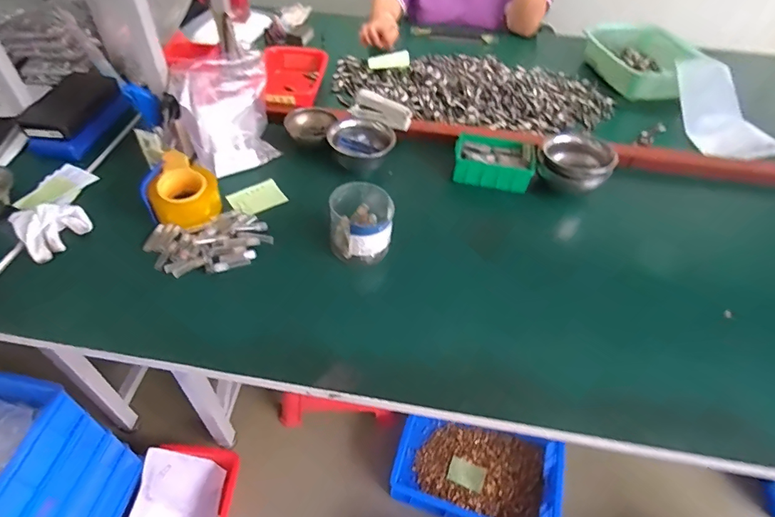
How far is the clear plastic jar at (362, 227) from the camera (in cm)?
72.6
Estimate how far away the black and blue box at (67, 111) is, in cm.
90.5
